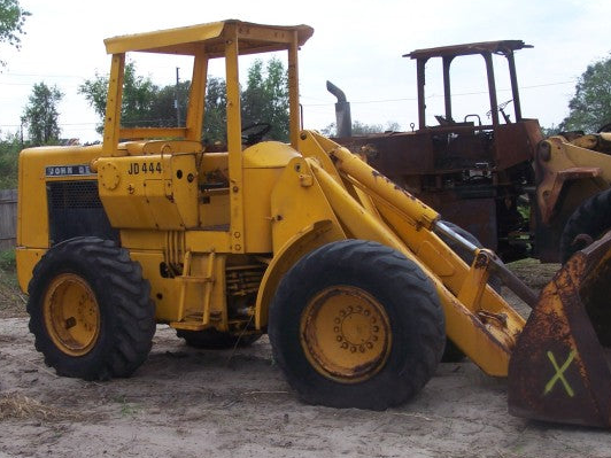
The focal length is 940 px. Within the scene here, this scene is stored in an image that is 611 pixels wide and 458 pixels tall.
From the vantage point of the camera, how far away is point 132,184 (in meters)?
7.03

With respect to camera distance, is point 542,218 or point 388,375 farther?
point 542,218

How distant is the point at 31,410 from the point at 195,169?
2.16 metres

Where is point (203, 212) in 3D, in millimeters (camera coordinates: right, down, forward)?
(-773, -122, 7125)

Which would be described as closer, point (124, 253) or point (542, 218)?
point (124, 253)

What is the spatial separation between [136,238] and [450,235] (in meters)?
2.52

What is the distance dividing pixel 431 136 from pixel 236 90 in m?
5.54

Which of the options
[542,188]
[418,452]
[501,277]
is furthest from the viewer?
[542,188]

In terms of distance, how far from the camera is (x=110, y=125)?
7292mm

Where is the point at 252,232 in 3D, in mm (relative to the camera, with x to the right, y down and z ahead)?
(-381, 25, 6689)

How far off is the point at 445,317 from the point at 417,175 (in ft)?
20.8

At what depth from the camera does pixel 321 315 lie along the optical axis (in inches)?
237

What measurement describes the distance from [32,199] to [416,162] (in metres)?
5.48

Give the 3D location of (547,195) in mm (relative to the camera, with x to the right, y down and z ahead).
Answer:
(2756, -379, 10766)

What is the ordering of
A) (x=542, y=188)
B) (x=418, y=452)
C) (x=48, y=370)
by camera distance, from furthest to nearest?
1. (x=542, y=188)
2. (x=48, y=370)
3. (x=418, y=452)

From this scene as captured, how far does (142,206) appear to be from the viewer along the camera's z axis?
7.07 m

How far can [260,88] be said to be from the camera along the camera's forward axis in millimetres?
10507

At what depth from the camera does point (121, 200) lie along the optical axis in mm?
7146

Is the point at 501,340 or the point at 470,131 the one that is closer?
the point at 501,340

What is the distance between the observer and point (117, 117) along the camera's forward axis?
7.30 m

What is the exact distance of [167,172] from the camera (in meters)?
6.86

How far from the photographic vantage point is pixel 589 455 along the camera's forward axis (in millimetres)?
4834

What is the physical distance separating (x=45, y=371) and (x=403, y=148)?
19.6 ft
